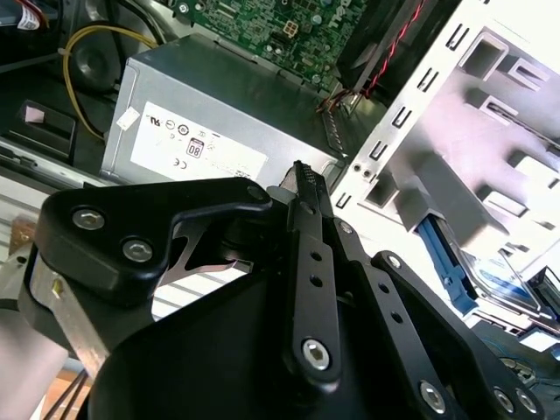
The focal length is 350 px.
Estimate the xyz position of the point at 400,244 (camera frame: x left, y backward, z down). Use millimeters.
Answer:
(-156, -444, 47)

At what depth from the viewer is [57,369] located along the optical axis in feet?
1.325

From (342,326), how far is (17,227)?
0.509m

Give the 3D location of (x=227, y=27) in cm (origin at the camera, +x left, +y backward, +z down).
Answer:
(4.5, -30.4, -16.0)

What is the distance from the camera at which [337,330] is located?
0.230 feet

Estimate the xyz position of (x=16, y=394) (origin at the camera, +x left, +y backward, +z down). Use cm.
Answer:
(28.4, -37.1, 20.1)

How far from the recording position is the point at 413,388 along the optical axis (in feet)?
0.207

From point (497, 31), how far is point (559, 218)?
0.249 metres

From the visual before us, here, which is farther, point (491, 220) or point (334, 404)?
point (491, 220)

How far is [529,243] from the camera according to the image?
436 millimetres

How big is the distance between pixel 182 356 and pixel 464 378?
0.214 feet

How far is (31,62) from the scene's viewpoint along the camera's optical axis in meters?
0.290

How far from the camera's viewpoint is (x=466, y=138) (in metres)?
0.360

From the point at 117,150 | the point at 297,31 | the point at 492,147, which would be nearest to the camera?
the point at 117,150

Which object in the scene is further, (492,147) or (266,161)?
(492,147)

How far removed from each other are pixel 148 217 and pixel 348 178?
14.5 cm

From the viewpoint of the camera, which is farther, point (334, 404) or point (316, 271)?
point (316, 271)

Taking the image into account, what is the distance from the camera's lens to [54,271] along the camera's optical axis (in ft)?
0.240

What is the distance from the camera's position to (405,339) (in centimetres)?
7.5

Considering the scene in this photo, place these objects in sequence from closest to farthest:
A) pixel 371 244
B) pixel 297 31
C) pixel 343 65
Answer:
pixel 343 65
pixel 297 31
pixel 371 244

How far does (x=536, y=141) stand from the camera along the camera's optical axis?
0.358 metres

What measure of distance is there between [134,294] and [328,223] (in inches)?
2.82

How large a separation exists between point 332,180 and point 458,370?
15.0 centimetres
